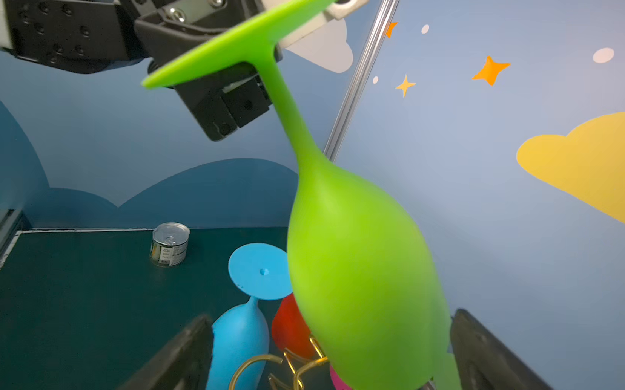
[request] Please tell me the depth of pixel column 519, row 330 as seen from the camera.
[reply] About 17.0 in
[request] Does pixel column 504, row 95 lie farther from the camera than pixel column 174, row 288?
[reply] No
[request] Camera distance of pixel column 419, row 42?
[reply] About 24.0 in
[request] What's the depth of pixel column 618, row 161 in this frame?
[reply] About 13.2 in
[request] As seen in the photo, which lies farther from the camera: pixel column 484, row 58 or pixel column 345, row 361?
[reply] Pixel column 484, row 58
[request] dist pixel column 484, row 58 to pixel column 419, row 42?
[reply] About 7.2 in
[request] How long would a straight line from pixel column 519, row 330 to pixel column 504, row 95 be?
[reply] About 15.6 in
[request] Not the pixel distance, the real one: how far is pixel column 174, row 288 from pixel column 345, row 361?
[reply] About 22.2 in
